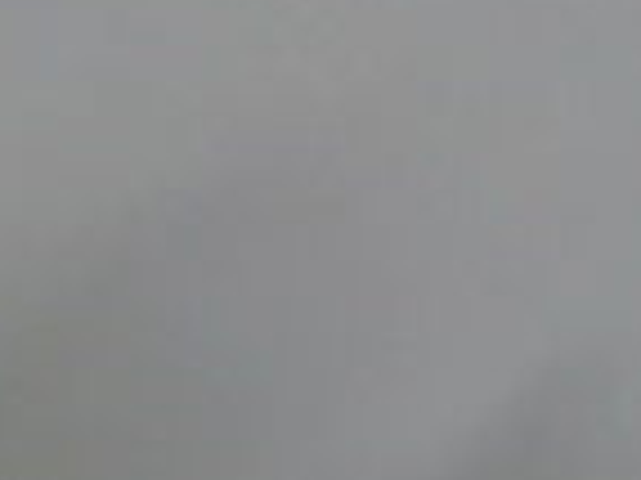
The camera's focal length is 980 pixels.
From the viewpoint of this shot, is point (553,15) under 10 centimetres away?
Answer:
No.
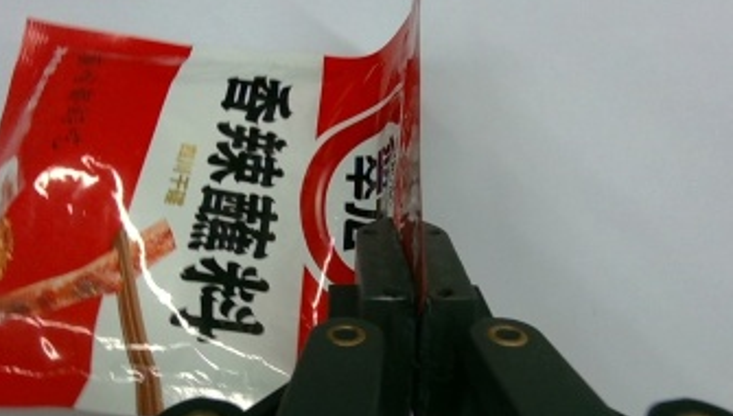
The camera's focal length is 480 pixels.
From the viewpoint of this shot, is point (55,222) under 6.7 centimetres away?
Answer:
No.
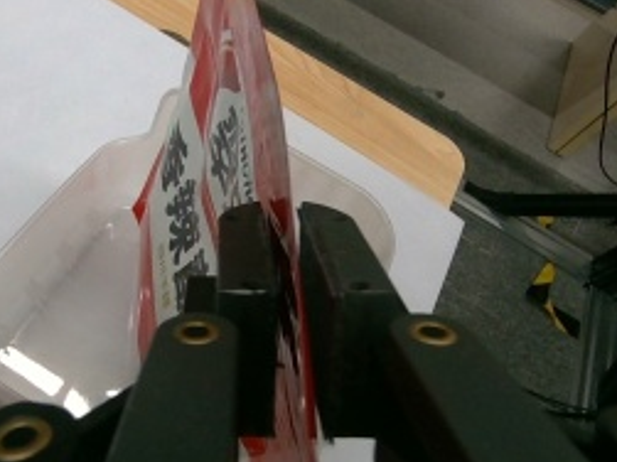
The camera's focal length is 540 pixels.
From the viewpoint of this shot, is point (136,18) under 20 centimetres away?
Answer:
No.
